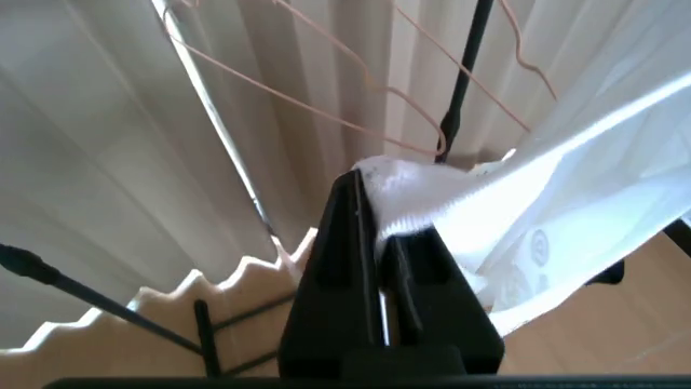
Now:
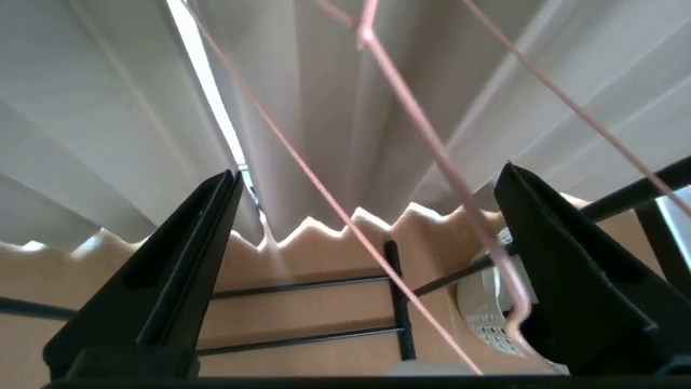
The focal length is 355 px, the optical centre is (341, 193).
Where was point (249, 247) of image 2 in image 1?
[266, 267]
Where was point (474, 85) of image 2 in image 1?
[388, 67]
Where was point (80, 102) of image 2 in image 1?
[124, 152]
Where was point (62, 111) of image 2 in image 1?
[112, 163]
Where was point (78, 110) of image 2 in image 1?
[123, 160]
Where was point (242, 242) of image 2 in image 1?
[259, 264]
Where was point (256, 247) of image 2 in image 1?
[273, 265]
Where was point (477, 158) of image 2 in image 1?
[423, 129]
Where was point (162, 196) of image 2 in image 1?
[188, 230]
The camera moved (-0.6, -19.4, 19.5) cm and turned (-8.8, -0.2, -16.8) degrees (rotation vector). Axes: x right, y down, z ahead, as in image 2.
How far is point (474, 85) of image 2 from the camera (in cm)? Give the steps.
In image 1: (388, 67)
Lens distortion: small
Corrected for the turn = (388, 67) rotated by (8.8, 0.2, 16.8) degrees = (437, 23)
Shift in y = 23 - 85 = -62 px
Pixels from centre = 23 - 193 = -170 px
Depth = (focal length * move down - pixels from centre * move ahead) / shift = (355 * (-19.4) - (-170) * 19.5) / (-62) = (-6887 - (-3315)) / (-62) = -3572 / (-62) = 57.6 cm
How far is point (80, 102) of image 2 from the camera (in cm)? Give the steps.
In image 1: (124, 152)
Lens distortion: small
Corrected for the turn = (124, 152) rotated by (8.8, 0.2, 16.8) degrees = (146, 32)
Shift in y = 32 - 102 = -70 px
Pixels from centre = 32 - 193 = -161 px
Depth = (focal length * move down - pixels from centre * move ahead) / shift = (355 * (-19.4) - (-161) * 19.5) / (-70) = (-6887 - (-3139.5)) / (-70) = -3747.5 / (-70) = 53.5 cm
